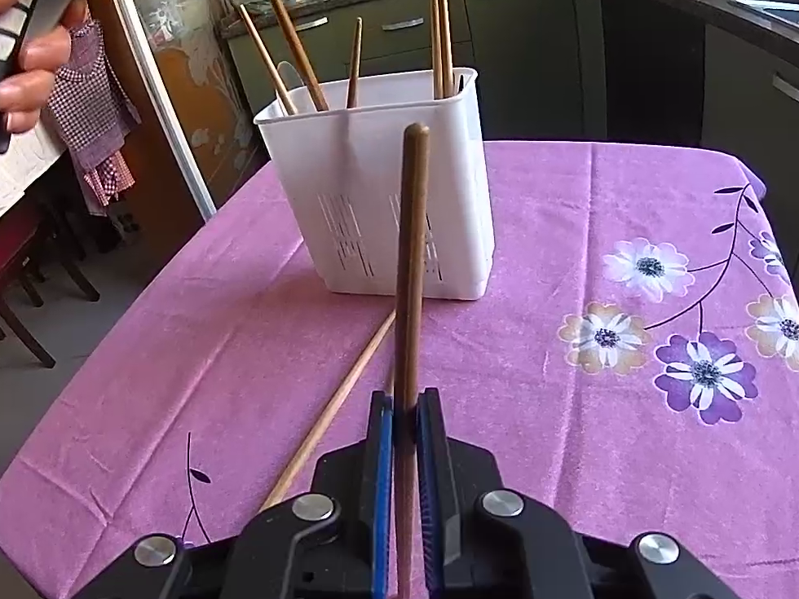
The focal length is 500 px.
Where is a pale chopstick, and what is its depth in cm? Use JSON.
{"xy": [284, 94], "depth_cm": 33.5}
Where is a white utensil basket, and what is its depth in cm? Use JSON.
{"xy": [334, 160], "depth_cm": 31.6}
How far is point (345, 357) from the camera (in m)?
0.35
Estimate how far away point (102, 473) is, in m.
0.31
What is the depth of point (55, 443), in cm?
34.1
